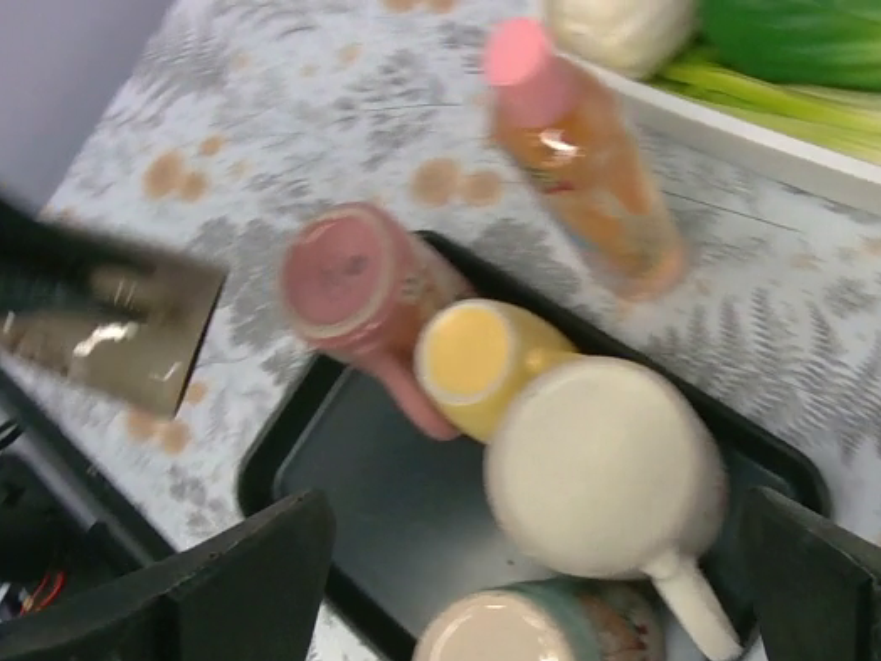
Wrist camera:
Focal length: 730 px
If a sideways scanning beam hits the mug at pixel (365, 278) after the pink-capped bottle at pixel (559, 126), is it travelling toward the left or right?
=> left
A point one quarter of the way from the mug toward the pink-capped bottle at pixel (559, 126) lies on which side of the mug, right or left?
=> right
